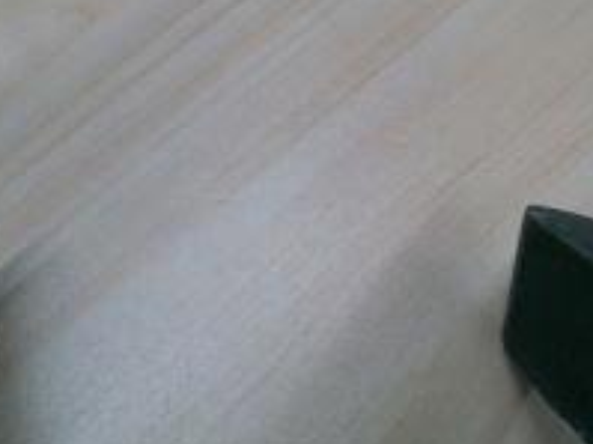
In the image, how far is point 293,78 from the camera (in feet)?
0.417

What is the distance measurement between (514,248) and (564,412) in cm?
3.5

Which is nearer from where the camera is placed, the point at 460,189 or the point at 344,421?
the point at 344,421

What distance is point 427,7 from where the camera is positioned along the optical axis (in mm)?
141

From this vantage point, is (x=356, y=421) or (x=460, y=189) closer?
(x=356, y=421)

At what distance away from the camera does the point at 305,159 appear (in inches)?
4.70

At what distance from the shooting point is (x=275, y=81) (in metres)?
0.126

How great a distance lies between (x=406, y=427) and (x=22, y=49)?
0.319 ft

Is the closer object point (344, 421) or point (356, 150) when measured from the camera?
point (344, 421)

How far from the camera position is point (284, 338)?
104mm

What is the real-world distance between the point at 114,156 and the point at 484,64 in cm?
7.6

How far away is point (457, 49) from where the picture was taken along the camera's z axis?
137 millimetres

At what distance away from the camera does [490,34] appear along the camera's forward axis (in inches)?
5.52

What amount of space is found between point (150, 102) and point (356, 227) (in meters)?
0.044

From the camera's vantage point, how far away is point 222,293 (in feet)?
0.346

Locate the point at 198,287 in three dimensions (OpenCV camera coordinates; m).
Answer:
(-0.016, 0.011, 0.105)

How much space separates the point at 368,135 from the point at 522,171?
0.028 m

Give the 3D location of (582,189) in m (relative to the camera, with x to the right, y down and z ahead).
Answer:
(0.050, -0.006, 0.126)

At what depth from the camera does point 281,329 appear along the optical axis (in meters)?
0.105

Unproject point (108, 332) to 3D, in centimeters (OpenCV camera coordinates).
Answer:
(-3.0, 1.7, 9.9)
